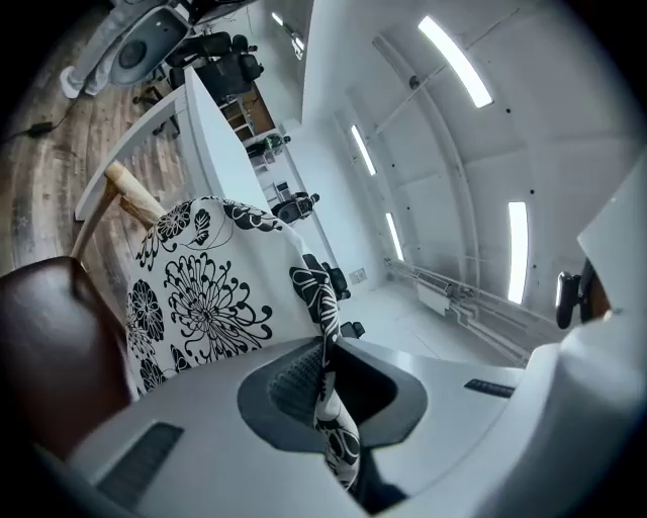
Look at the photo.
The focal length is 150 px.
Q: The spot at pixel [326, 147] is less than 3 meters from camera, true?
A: Nope
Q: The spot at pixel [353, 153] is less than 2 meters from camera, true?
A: Nope
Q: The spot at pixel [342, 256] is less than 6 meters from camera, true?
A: Yep
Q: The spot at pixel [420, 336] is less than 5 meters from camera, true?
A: Yep
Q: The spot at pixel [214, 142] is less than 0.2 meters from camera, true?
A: Nope
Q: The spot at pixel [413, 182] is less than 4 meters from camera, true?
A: Yep
